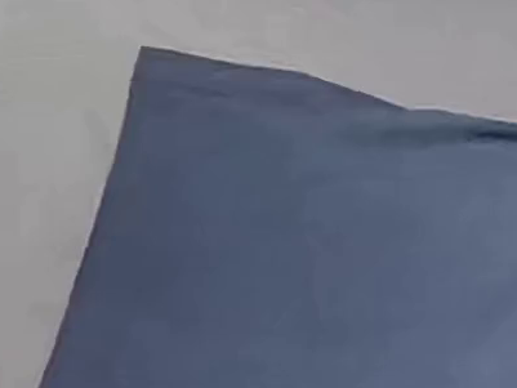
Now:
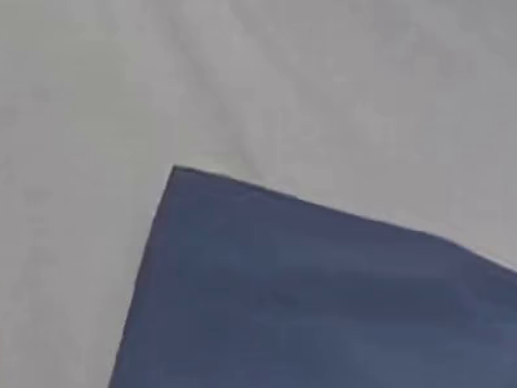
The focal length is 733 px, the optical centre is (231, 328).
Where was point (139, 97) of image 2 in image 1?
[113, 31]
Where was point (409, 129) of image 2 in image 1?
[281, 43]
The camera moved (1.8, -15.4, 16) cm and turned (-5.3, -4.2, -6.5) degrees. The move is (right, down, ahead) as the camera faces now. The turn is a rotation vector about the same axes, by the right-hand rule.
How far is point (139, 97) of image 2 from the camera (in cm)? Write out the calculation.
In image 1: (113, 31)
Lens distortion: too large to triangulate
Depth by eye ≈ 29.0 cm
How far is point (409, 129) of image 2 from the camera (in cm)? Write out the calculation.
In image 1: (281, 43)
Lens distortion: too large to triangulate
Depth by eye ≈ 32.1 cm
